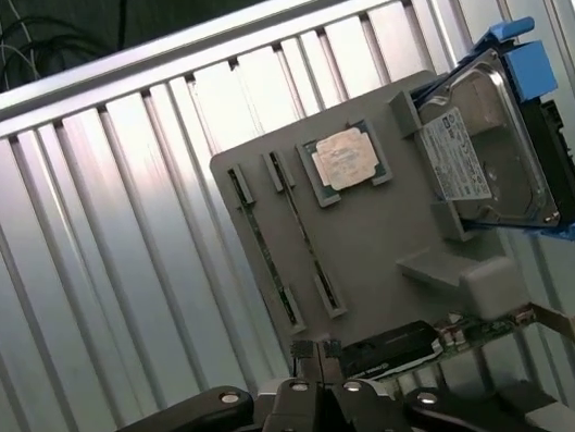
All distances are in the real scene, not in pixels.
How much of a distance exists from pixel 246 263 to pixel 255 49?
7.27 inches

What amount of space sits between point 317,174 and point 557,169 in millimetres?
175

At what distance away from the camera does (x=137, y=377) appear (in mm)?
366

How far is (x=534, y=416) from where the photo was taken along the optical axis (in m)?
0.314

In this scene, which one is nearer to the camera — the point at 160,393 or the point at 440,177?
the point at 440,177

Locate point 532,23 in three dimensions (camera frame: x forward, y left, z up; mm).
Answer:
(208, -119, 94)

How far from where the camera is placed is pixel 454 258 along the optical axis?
30.9 cm

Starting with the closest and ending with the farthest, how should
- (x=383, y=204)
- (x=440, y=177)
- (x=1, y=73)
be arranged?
1. (x=440, y=177)
2. (x=383, y=204)
3. (x=1, y=73)

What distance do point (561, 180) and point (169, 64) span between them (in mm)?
306

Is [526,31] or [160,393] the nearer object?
[526,31]

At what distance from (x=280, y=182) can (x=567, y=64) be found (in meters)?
0.279

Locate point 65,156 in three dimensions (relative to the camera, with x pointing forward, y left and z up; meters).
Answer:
(0.368, 0.191, 0.052)

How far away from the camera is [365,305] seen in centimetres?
36.2

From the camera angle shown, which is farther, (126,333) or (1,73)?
(1,73)

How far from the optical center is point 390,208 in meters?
0.363

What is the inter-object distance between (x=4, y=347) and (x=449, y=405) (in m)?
0.394

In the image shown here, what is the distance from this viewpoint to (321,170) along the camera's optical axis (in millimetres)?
350

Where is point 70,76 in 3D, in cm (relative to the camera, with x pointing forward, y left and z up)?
(36.5, 18.6, 11.9)

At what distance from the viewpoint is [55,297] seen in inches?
14.36

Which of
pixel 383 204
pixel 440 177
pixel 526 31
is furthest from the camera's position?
pixel 383 204

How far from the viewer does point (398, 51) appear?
0.371 meters

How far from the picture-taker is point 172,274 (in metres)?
0.367

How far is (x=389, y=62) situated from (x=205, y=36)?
6.28 inches
